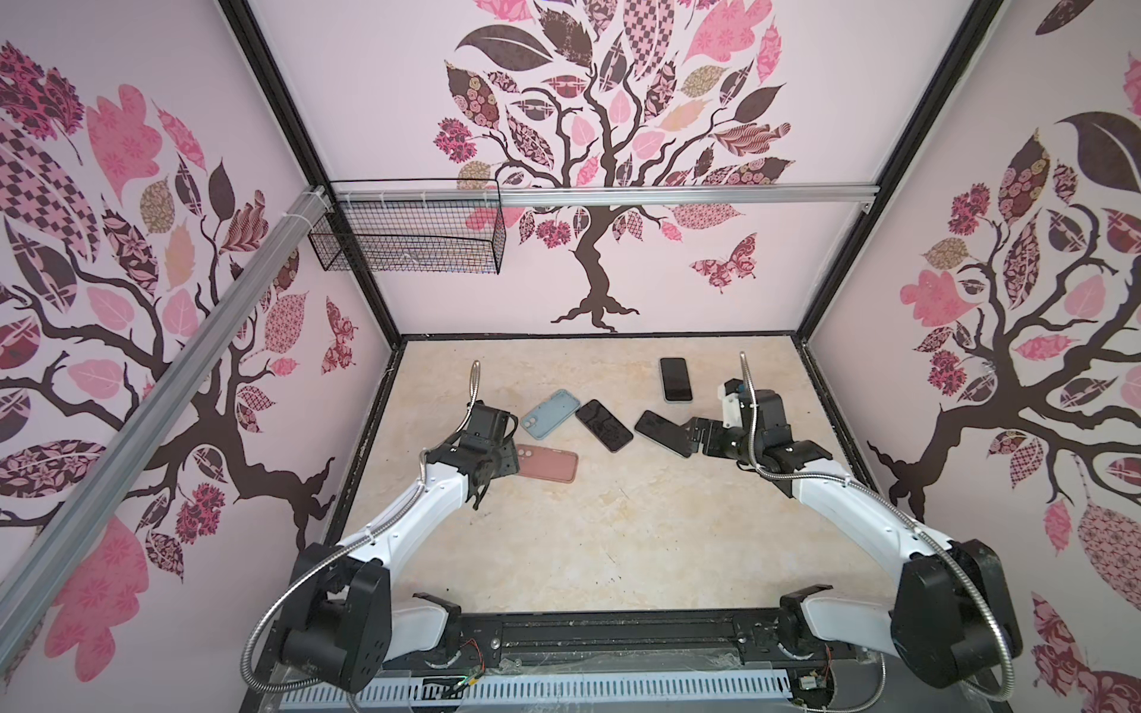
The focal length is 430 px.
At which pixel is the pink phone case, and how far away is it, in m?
(675, 385), 1.140 m
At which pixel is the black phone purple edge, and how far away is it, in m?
(612, 439), 1.001 m
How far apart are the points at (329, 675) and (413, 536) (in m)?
0.144
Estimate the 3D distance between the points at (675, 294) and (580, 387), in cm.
37.7
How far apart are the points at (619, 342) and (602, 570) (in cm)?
62.7
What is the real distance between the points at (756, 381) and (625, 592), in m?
0.636
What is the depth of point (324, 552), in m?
0.431
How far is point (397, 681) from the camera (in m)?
0.719
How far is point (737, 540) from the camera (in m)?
0.880
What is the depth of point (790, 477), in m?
0.602
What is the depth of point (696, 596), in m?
0.805
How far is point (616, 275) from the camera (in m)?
1.155
